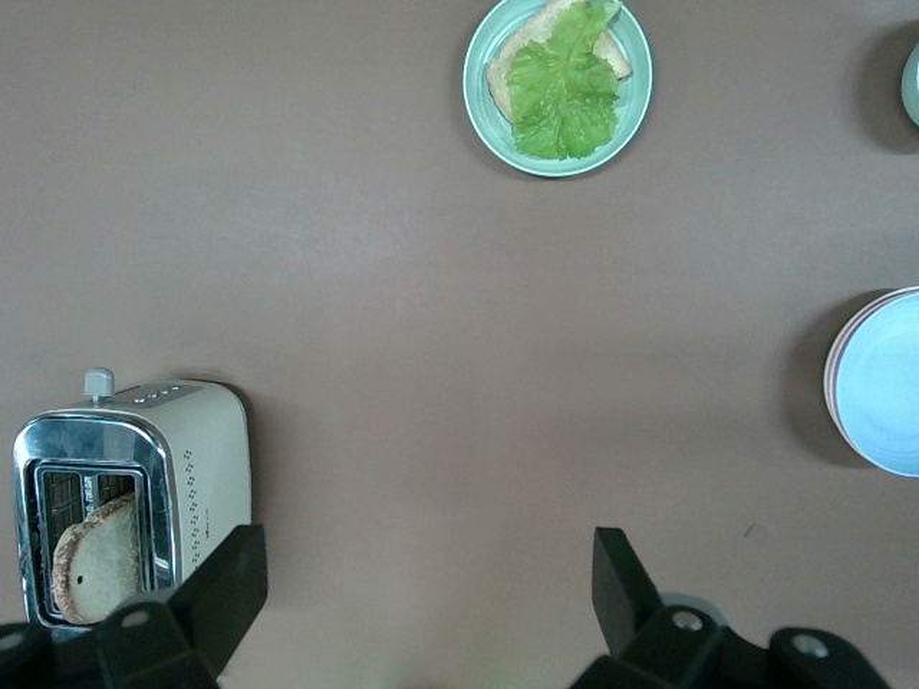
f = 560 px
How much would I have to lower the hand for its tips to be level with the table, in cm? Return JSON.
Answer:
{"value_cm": 48.9}
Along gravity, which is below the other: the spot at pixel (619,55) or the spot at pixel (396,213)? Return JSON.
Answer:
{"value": "spot at pixel (396,213)"}
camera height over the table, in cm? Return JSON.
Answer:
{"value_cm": 64.3}
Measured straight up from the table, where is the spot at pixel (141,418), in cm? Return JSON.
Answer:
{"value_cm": 16.5}
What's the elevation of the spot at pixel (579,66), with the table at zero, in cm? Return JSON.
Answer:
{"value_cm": 3.7}
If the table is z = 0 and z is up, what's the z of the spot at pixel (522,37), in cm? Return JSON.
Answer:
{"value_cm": 2.5}
